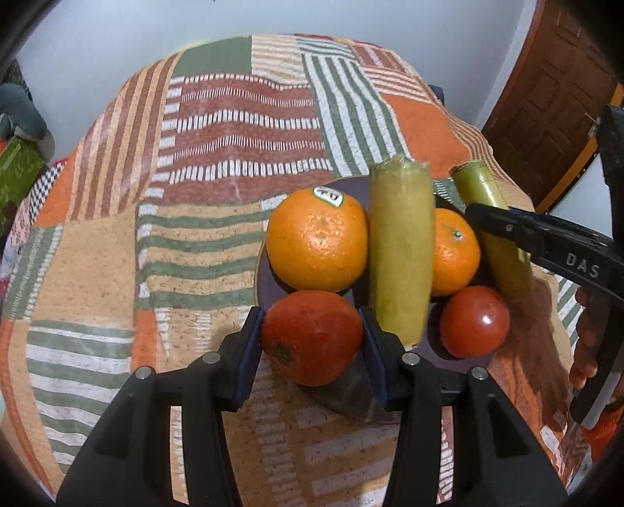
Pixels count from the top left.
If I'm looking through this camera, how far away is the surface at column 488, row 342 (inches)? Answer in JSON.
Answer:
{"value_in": 4.4}
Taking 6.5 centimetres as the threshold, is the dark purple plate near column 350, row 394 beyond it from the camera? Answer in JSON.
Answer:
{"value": true}
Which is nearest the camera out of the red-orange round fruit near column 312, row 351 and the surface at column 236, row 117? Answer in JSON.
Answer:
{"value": "red-orange round fruit near column 312, row 351"}
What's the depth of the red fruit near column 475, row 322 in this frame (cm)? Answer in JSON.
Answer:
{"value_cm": 11.3}
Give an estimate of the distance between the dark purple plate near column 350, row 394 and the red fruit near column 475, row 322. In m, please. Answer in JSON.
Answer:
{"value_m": 0.085}
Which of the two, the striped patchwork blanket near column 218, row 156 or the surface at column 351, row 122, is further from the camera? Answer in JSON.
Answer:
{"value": "surface at column 351, row 122"}
